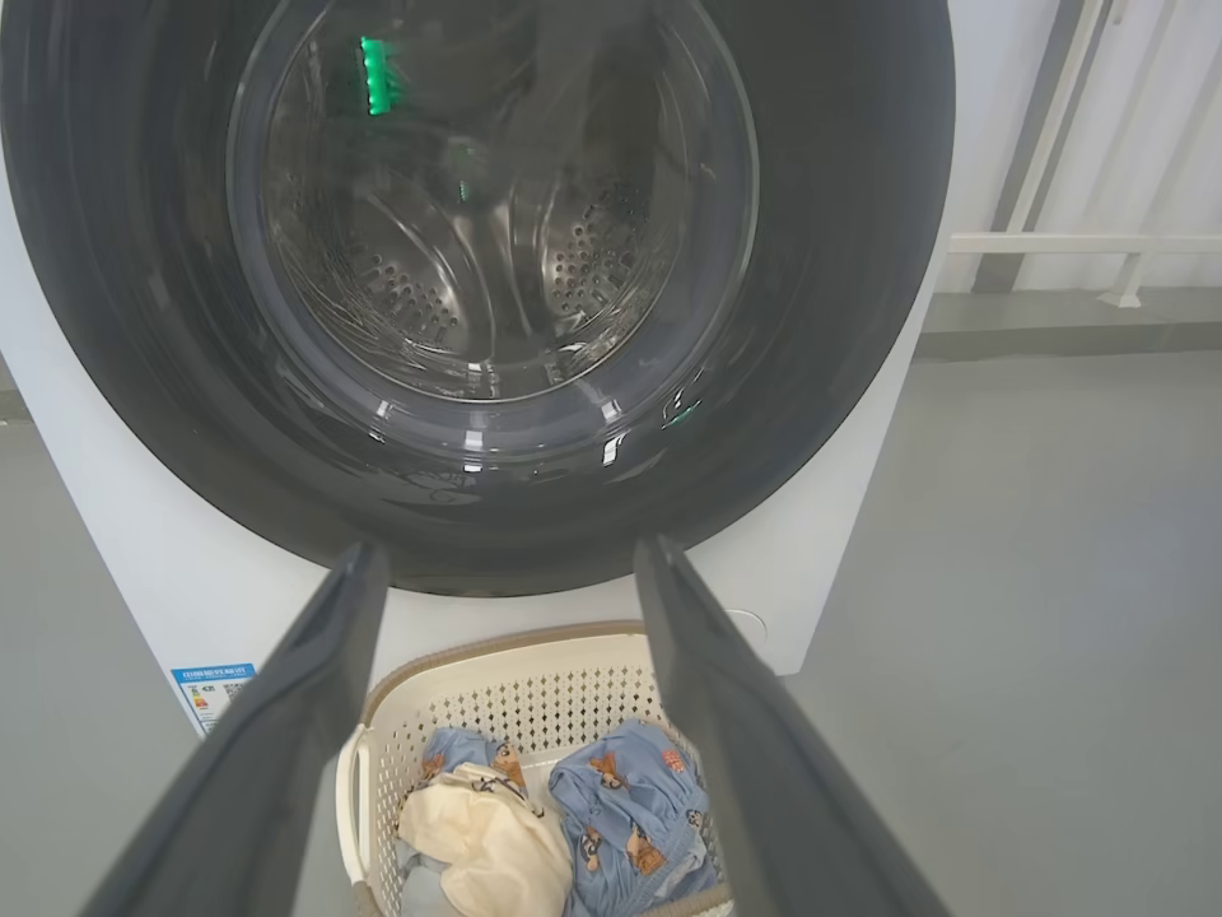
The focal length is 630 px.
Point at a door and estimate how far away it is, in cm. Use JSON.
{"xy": [493, 422], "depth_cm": 44.8}
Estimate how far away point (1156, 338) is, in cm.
126.7
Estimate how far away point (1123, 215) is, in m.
1.22
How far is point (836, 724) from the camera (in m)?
0.58
